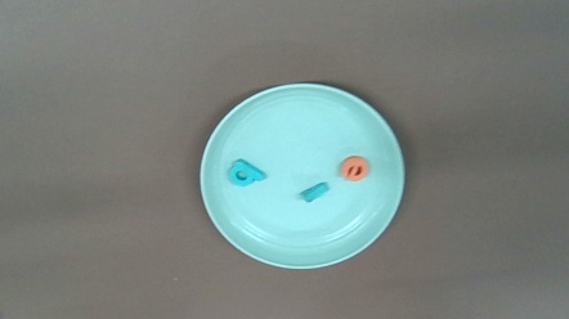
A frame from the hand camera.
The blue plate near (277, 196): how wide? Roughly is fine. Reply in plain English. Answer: The real width of the blue plate near (277, 196) is roughly 20 centimeters.
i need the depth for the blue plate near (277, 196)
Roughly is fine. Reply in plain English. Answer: The estimated depth of the blue plate near (277, 196) from the camera is 52 centimeters.
